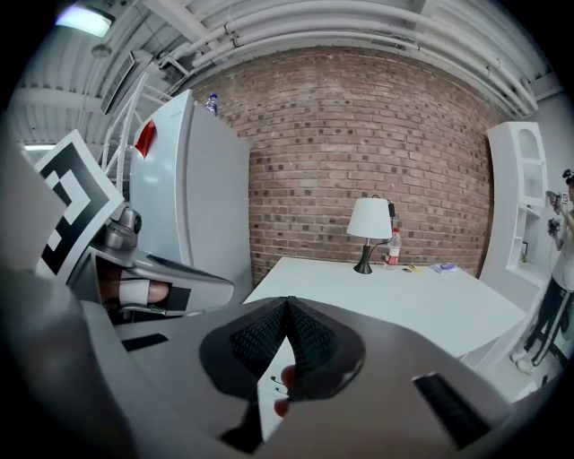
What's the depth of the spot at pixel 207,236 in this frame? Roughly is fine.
Approx. 55 cm

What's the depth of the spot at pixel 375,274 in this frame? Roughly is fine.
Approx. 58 cm

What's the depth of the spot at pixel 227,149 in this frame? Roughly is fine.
Approx. 61 cm

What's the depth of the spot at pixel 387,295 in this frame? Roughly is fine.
Approx. 42 cm

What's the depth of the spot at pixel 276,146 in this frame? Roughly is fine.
Approx. 85 cm

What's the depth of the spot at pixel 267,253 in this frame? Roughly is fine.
Approx. 100 cm

